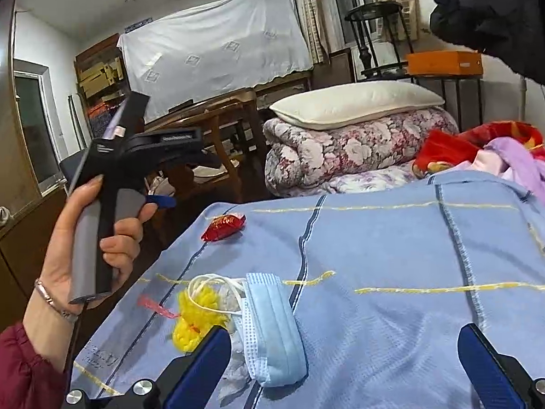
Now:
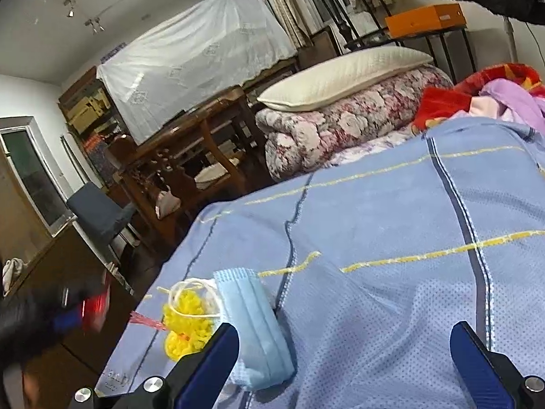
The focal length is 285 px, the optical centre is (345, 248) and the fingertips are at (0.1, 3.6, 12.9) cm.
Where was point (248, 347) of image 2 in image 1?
[273, 347]
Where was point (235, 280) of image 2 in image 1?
[265, 283]
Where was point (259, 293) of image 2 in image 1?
[284, 299]
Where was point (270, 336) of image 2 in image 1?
[291, 339]
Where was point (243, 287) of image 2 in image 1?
[271, 292]
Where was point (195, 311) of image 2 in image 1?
[211, 305]
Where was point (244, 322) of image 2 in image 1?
[271, 322]
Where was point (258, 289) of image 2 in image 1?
[283, 296]
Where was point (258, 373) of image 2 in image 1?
[278, 371]
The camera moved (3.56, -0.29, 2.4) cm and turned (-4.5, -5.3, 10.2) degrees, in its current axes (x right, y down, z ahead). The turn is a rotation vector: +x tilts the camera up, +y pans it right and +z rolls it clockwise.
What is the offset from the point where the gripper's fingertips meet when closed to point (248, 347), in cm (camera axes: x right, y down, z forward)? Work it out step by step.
In image 1: (273, 347)
Lens distortion: large, but it mostly cancels out here
With the camera's turn undone = (273, 347) rotated by (4.5, 5.3, -10.2) degrees = (318, 330)
Shift in x = 318 − 248 = 70 px
Pixels from centre = 318 − 345 = -27 px
Depth = (focal length × move right − pixels from centre × move ahead) ÷ shift = (285 × 3.56 − (-27) × 2.4) ÷ 70 = (1014.6 − (-64.8)) ÷ 70 = 1079.4 ÷ 70 = 15.4 cm
Right of the camera ≈ -5.7 cm
Down from the camera ≈ 5.8 cm
Offset = (right, down, depth) − fingertips = (-5.7, 5.8, 15.4) − (0.1, 3.6, 12.9) = (-5.8, 2.2, 2.5) cm
Would the fingertips close on that exact spot? no
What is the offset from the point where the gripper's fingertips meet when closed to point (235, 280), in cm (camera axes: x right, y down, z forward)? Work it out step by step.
In image 1: (265, 283)
Lens distortion: small
With the camera's turn undone = (265, 283) rotated by (4.5, 5.3, -10.2) degrees = (298, 271)
Shift in x = 298 − 235 = 63 px
Pixels from centre = 298 − 345 = -47 px
Depth = (focal length × move right − pixels from centre × move ahead) ÷ shift = (285 × 3.56 − (-47) × 2.4) ÷ 63 = (1014.6 − (-112.8)) ÷ 63 = 1127.4 ÷ 63 = 17.9 cm
Right of the camera ≈ -7.3 cm
Down from the camera ≈ 2.1 cm
Offset = (right, down, depth) − fingertips = (-7.3, 2.1, 17.9) − (0.1, 3.6, 12.9) = (-7.4, -1.5, 5.0) cm
Would the fingertips close on that exact spot? no
